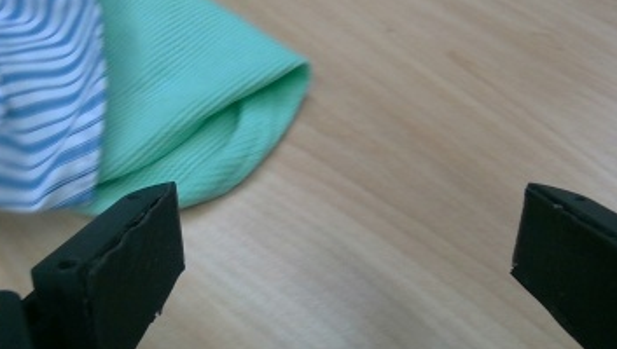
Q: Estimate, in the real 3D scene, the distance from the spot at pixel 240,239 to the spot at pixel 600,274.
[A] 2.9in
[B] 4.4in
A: [B] 4.4in
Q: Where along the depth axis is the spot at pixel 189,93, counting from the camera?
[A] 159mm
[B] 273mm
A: [A] 159mm
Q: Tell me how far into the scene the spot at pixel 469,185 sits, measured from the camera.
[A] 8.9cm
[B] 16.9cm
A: [B] 16.9cm
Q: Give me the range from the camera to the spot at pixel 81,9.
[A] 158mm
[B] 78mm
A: [A] 158mm
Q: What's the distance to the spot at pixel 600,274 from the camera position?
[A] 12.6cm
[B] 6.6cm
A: [B] 6.6cm
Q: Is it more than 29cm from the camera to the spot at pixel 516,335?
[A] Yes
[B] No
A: [B] No
